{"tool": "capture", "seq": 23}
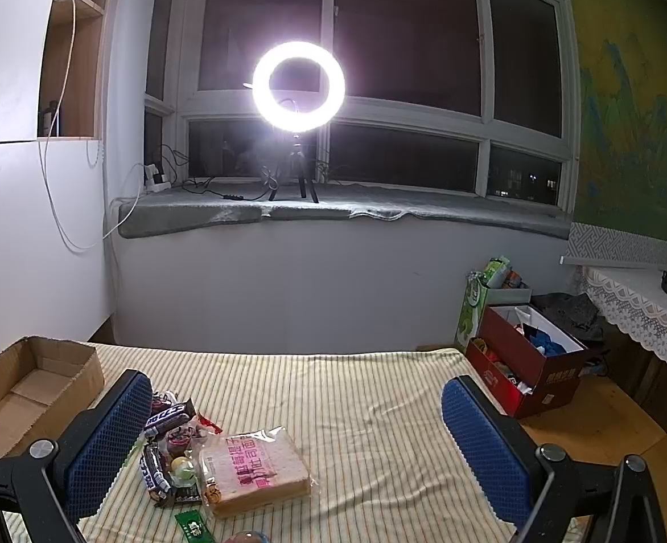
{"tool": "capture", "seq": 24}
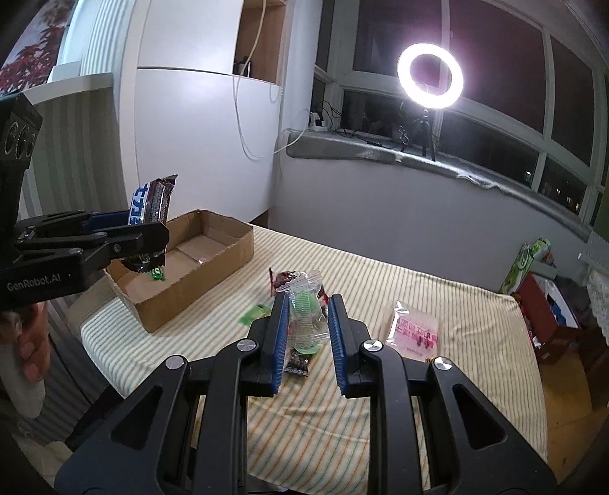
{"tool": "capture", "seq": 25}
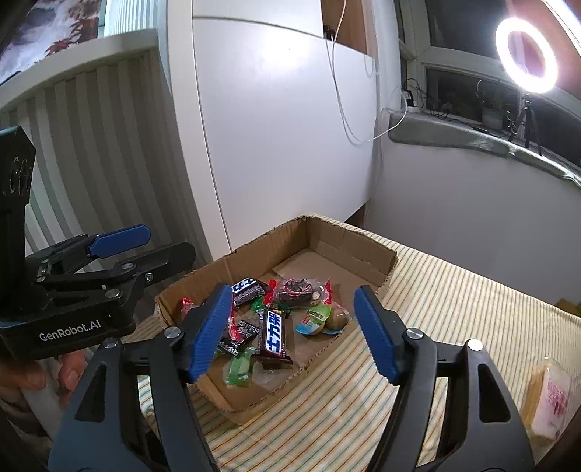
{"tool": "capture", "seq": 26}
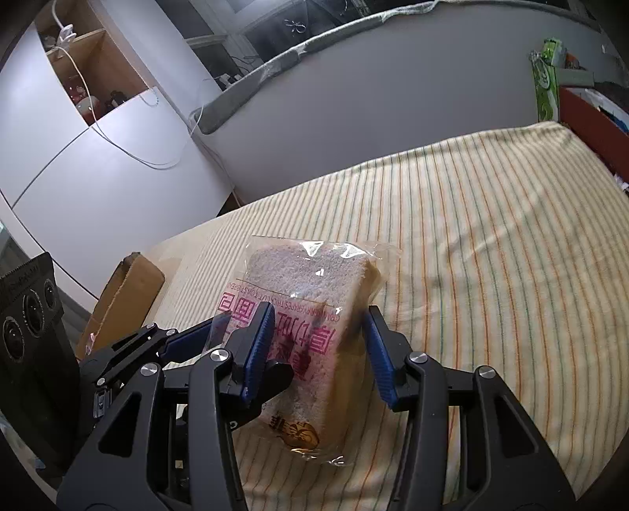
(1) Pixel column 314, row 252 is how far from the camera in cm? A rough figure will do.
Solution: 13 cm
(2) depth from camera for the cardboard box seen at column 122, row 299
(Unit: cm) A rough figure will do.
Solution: 27 cm
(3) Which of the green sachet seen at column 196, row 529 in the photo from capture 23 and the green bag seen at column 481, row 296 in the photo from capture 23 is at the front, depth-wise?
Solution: the green sachet
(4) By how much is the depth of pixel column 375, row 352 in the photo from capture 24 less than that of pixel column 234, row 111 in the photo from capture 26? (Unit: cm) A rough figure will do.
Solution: 56 cm
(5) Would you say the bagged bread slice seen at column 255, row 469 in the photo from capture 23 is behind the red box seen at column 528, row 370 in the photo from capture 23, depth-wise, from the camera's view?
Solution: no
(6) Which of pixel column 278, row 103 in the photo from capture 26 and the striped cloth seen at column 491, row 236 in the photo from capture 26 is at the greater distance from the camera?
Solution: pixel column 278, row 103 in the photo from capture 26
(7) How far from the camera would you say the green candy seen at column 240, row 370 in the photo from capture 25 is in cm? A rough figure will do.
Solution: 20 cm
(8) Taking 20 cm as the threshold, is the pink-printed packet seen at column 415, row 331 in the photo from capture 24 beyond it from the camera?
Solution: yes
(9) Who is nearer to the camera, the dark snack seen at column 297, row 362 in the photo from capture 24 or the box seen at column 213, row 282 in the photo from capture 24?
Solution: the dark snack
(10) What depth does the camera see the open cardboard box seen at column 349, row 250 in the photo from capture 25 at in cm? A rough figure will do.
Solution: 32 cm
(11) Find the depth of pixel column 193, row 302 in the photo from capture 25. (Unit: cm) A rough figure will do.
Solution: 26 cm
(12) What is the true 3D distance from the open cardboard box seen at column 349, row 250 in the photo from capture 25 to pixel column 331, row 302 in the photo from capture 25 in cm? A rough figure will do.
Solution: 9 cm
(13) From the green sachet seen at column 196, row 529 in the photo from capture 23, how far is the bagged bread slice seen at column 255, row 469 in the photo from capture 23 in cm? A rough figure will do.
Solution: 9 cm
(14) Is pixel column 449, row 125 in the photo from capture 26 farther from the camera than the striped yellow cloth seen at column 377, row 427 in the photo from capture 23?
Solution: yes
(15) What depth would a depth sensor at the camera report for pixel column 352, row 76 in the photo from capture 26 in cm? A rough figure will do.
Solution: 51 cm
